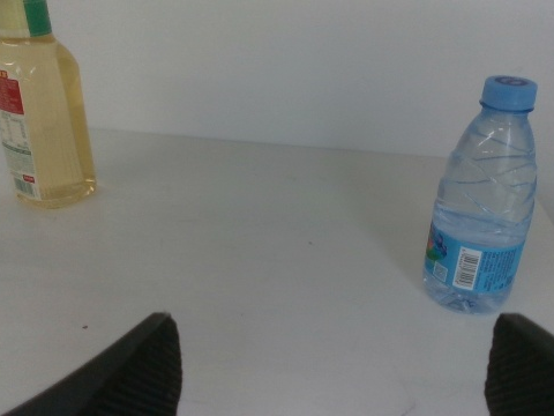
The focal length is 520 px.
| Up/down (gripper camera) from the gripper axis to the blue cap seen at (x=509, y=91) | Up |
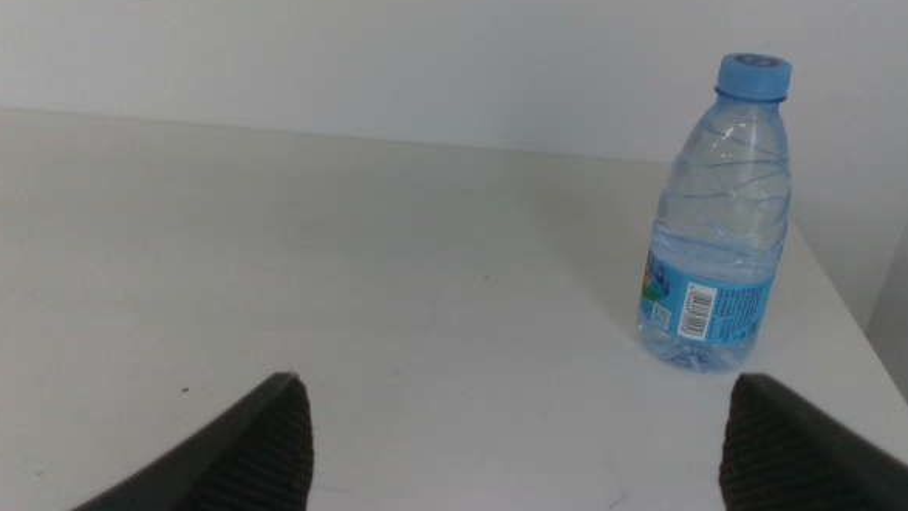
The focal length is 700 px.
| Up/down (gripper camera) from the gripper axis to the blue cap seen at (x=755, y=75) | Up |
